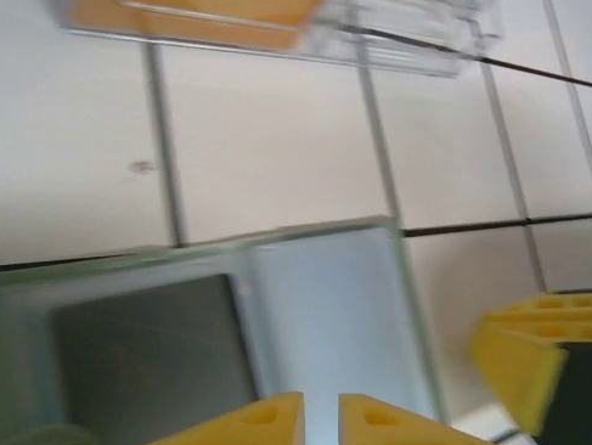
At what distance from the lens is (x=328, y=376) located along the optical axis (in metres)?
0.17

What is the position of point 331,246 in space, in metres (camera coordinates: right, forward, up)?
(0.013, 0.182, -0.009)

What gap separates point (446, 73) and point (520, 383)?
0.17m

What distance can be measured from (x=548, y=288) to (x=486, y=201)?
0.210 ft

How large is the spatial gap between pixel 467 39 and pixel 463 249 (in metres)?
0.13

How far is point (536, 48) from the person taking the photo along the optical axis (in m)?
0.32

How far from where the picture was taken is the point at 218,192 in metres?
0.17

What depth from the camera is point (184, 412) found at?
0.14 meters

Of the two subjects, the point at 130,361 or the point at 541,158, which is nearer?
the point at 130,361

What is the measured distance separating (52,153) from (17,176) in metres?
0.01

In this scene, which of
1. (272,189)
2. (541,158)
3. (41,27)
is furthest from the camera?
(541,158)

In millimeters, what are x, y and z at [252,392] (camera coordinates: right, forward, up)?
(-14, 151, -54)

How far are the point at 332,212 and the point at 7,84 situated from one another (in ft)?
0.39

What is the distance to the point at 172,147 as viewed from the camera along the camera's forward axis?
16.7cm

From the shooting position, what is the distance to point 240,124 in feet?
0.60

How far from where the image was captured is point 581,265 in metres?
0.29

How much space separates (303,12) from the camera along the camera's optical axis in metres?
0.19

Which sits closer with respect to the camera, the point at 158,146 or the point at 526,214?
the point at 158,146

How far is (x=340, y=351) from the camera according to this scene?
0.17 meters

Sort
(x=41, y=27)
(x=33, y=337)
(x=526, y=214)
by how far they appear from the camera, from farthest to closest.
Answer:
(x=526, y=214)
(x=41, y=27)
(x=33, y=337)

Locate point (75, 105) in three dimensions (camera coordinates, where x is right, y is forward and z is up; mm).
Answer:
(-69, 153, 37)

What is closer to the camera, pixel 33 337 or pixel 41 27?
pixel 33 337
